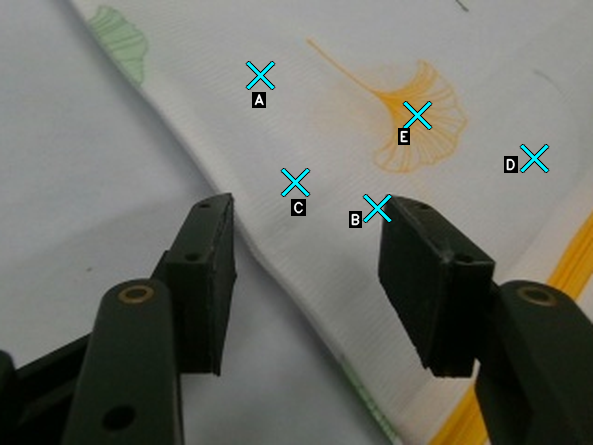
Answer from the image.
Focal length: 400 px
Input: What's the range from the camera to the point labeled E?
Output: 14.9cm
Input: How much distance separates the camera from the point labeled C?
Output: 12.5cm
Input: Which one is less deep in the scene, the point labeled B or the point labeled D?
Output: the point labeled B
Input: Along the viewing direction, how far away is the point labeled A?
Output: 13.3cm
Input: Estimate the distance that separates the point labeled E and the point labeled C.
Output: 5.7cm
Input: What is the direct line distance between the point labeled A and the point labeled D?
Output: 11.0cm
